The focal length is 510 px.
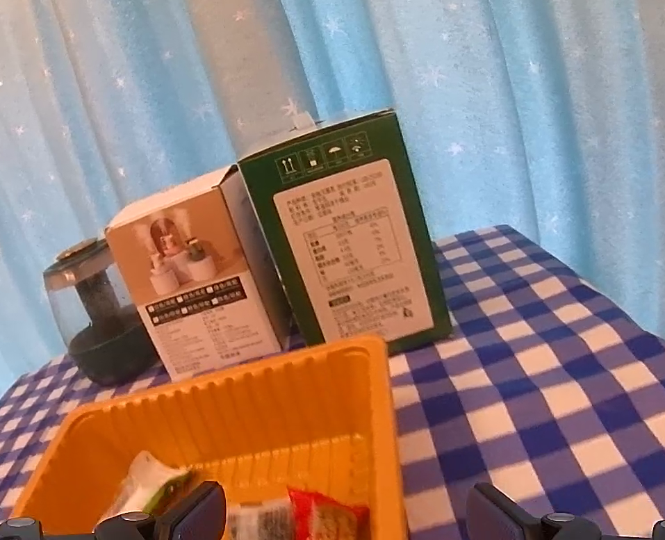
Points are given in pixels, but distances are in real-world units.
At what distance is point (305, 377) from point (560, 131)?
556 millimetres

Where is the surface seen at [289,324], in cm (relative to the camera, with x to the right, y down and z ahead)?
(-4.7, 5.9, 56.8)

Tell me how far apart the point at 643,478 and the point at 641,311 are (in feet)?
1.891

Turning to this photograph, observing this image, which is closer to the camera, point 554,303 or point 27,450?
point 554,303

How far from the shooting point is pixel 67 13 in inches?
27.33

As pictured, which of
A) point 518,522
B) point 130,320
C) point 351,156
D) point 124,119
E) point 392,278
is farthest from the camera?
point 124,119

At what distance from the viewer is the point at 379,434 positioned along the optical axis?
0.265m

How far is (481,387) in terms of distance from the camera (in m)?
0.367

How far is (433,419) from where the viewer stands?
0.356 m

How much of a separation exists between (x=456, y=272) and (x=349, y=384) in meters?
0.269

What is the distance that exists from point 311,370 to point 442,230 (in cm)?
42.1

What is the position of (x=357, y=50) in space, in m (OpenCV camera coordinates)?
(0.034, -0.324, 0.716)

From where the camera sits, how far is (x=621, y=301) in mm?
731

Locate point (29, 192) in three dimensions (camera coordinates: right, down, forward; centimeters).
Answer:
(-57.4, -17.1, 87.4)

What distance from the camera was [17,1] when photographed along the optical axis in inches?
27.77

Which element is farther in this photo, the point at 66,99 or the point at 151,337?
the point at 66,99

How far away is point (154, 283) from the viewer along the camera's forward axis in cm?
51.6

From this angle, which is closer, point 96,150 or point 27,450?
point 27,450

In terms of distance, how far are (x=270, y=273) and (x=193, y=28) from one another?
36.3cm

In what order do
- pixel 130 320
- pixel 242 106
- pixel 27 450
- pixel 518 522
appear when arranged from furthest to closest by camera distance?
pixel 242 106, pixel 130 320, pixel 27 450, pixel 518 522

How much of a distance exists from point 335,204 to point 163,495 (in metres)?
0.256

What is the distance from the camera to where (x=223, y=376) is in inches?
14.52

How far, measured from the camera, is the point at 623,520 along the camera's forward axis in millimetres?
228
